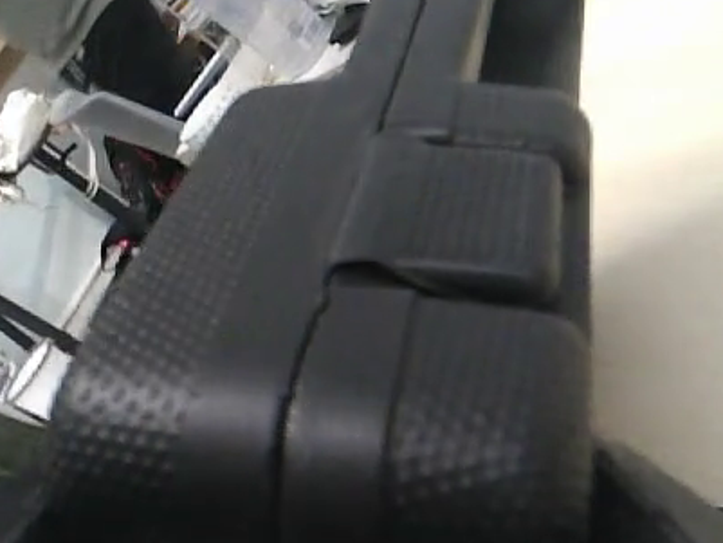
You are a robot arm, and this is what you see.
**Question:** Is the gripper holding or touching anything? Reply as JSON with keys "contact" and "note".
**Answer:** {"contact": "unclear", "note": "A black textured plastic case is very close to the camera, but no clear grip on it can be seen."}

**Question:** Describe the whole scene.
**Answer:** A black plastic case with a dimpled surface and a ribbed latch fills the middle of the view, seen very close up. A plain, pale surface lies to its right. On the left, the blurry background is cluttered with white, grey and dark items, with a few spots of red.

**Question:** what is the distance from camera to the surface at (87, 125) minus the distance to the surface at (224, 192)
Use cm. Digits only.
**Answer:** 131.3

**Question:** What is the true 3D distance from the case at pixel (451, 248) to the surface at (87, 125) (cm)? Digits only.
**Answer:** 141.8

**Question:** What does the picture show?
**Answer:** It shows a close-up of a black, textured plastic case with a latch, with a cluttered work area behind it.

